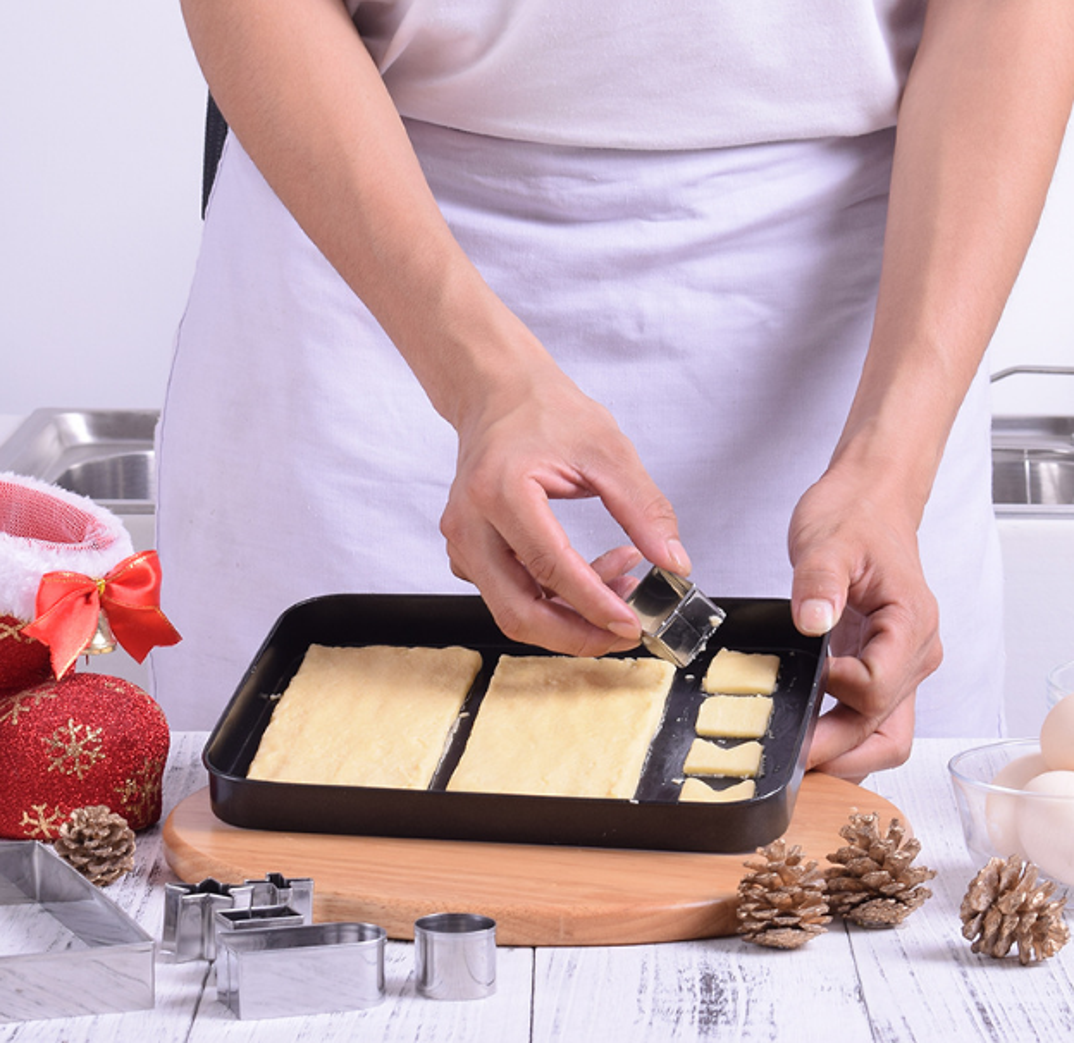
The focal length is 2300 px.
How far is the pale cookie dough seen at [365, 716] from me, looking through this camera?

The camera is 120.4cm from the pale cookie dough seen at [365, 716].

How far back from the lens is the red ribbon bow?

The depth is 113.9cm.

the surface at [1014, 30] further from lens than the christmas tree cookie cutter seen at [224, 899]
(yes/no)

yes

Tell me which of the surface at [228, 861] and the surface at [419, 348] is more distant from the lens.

The surface at [419, 348] sits farther back.

